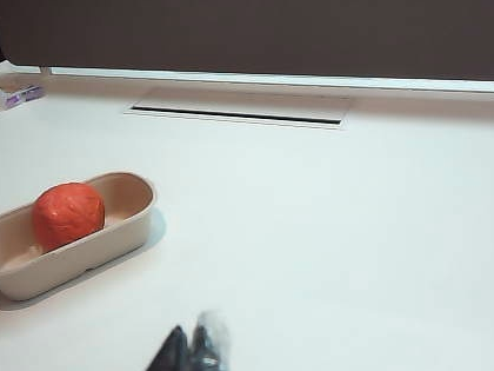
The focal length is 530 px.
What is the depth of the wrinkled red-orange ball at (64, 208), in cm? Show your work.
Physical span ≈ 6.0 cm
Edges: (55, 186), (77, 238)
Span in the image = √((77 − 55)² + (238 − 186)²) = 56 px
Distance from the camera = focal length × physical span ÷ span in the image = 530 × 6.0 ÷ 56 = 56.8 cm
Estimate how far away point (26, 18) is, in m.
1.113
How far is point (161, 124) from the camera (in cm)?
86.2
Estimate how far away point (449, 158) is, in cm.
65.8
